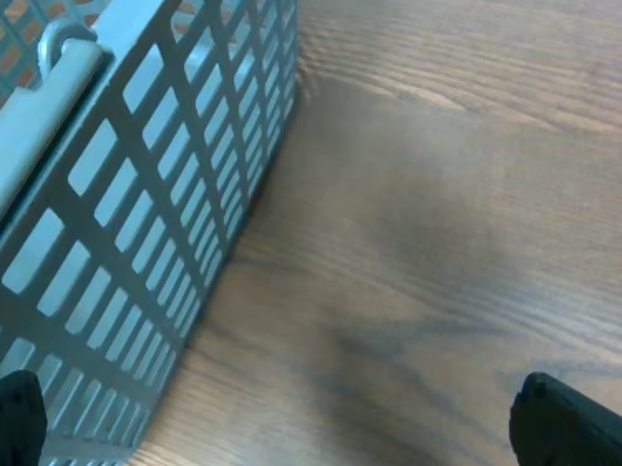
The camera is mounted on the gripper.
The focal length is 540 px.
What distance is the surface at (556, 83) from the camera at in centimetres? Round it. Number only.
47
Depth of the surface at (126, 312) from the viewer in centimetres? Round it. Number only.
24
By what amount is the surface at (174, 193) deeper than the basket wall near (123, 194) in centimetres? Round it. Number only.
5
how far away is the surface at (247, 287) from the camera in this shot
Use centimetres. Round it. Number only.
40
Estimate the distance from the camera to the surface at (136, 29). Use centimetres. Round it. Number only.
15
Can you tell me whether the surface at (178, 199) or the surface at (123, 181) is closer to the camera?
surface at (123, 181)
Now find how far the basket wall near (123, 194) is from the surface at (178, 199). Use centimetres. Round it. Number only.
6
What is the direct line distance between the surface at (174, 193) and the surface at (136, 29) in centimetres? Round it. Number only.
11
